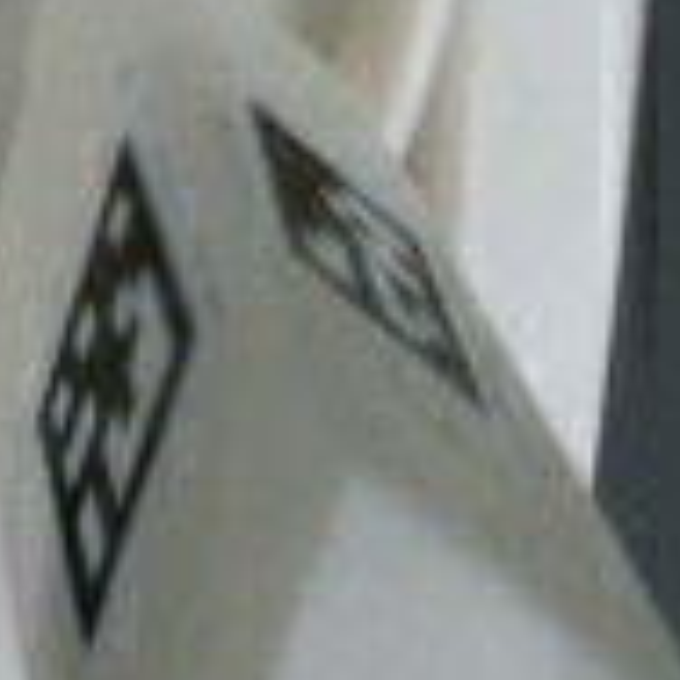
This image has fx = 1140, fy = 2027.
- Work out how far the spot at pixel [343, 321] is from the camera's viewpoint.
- 0.085 meters from the camera.
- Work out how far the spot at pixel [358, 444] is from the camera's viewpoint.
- 0.077 meters from the camera.
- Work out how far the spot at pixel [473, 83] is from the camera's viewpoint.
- 0.137 meters from the camera.
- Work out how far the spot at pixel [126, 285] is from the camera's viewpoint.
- 0.092 meters from the camera.
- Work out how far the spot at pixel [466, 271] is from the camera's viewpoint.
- 0.144 meters from the camera.
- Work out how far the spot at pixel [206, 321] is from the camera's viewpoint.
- 0.091 meters from the camera.
